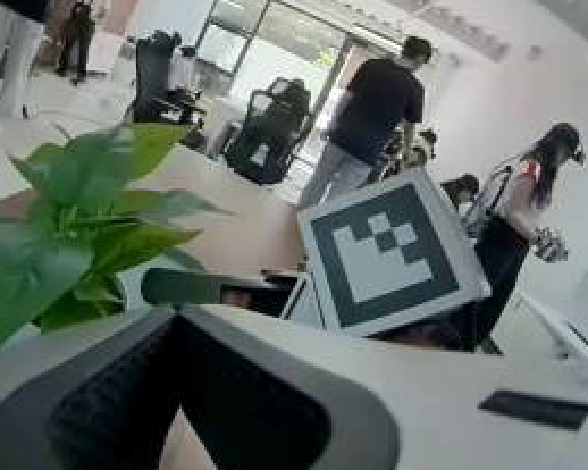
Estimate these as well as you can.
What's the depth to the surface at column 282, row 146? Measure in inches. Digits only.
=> 102.3
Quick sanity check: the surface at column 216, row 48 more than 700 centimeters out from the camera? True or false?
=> False
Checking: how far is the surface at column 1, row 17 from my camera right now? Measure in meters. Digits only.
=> 1.267
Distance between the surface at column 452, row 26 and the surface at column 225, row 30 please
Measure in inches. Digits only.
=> 127.4
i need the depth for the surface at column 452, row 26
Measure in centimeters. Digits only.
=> 416.4
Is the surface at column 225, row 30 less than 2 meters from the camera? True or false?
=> False
